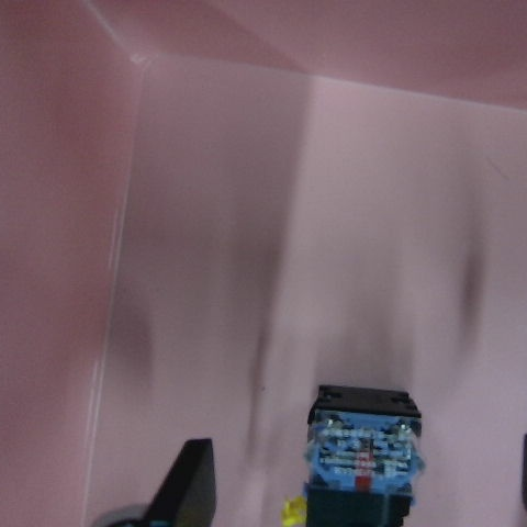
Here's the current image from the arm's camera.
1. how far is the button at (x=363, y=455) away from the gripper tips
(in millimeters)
About 8 millimeters
